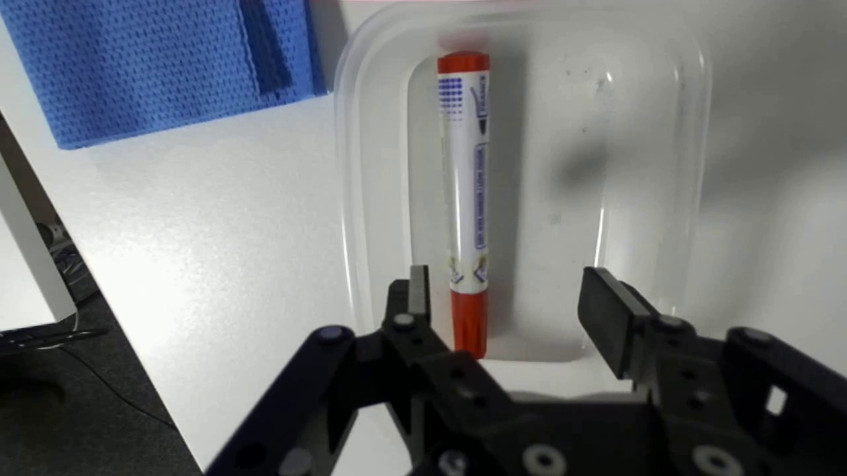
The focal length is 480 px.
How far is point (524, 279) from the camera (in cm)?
23.1
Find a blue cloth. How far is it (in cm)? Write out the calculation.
Position in the image: (142, 67)
Endpoints: (28, 74), (321, 74)
Apparent span = 321 - 28 = 293 px
True span ≈ 12.5 cm
Distance from the camera = focal length * true span / apparent span = 480 * 12.5 / 293 = 20.5 cm
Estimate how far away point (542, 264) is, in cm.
22.8
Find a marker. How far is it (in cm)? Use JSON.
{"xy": [463, 67], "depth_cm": 18.0}
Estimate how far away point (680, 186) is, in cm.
20.8
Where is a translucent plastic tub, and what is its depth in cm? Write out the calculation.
Position in the image: (601, 77)
Endpoints: (344, 181), (701, 181)
Apparent span = 701 - 344 = 357 px
True span ≈ 15.6 cm
Distance from the camera = focal length * true span / apparent span = 480 * 15.6 / 357 = 21.0 cm
